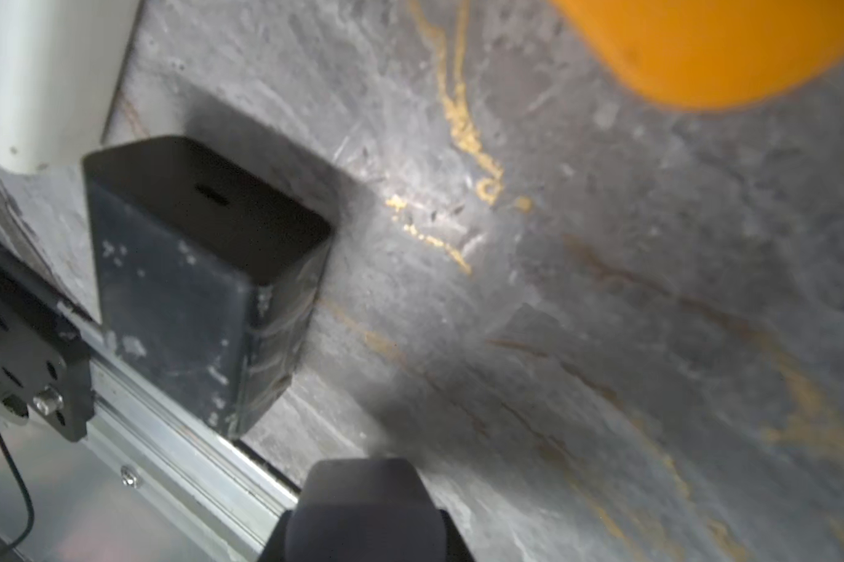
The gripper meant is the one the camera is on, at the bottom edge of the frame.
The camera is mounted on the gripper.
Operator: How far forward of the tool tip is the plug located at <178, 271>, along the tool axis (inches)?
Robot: Around 0.4 inches
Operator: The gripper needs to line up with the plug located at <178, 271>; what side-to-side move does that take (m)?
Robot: 0.038 metres left
